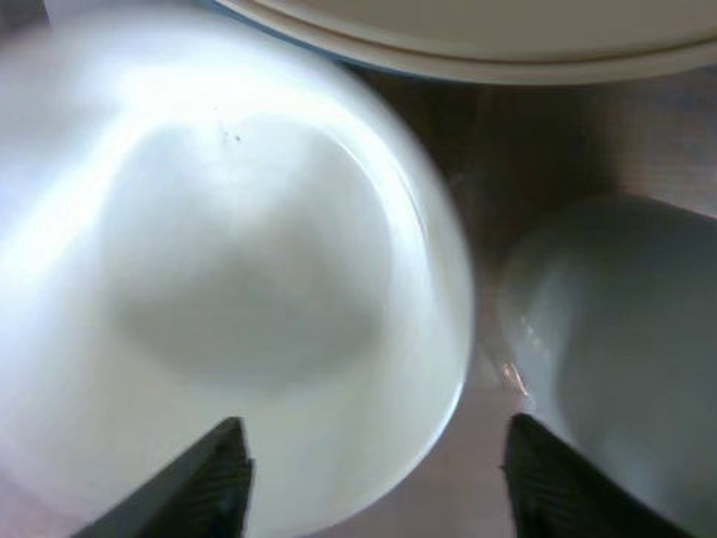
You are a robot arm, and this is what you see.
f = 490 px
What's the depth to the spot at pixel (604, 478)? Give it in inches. approximately 2.6 in
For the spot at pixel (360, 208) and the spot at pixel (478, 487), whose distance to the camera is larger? the spot at pixel (478, 487)
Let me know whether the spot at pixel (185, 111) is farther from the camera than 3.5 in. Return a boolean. true
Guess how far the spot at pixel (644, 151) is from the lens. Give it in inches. approximately 5.6 in
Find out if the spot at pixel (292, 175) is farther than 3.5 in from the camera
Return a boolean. true
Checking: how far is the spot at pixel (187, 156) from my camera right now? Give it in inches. approximately 5.7 in
